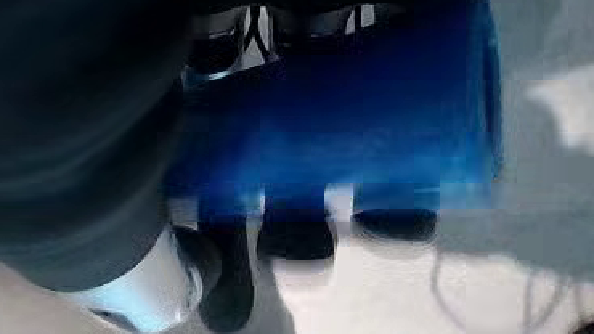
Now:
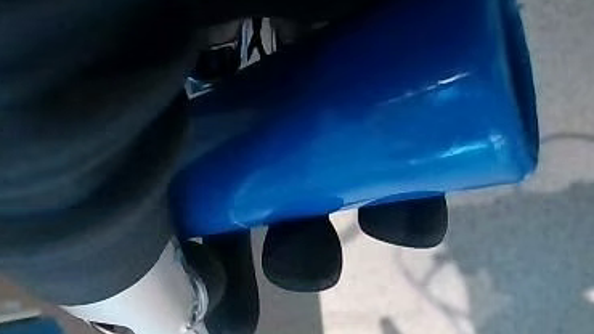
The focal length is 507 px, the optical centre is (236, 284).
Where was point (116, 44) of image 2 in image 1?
on the gripper
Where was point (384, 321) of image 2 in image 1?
hidden
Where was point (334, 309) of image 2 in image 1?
hidden
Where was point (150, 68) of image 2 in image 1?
on the gripper
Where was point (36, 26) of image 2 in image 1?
on the gripper
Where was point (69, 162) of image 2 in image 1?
on the gripper
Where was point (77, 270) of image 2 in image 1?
on the gripper
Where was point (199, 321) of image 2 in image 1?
on the gripper
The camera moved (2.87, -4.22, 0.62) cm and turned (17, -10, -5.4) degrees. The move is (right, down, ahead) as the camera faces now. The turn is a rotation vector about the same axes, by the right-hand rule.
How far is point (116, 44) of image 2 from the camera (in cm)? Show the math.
In image 1: it moves with the camera, so can't triangulate
Estimated depth ≈ 5.7 cm
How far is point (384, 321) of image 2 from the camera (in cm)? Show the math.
In image 1: hidden, so can't triangulate
Estimated depth ≈ 64.1 cm
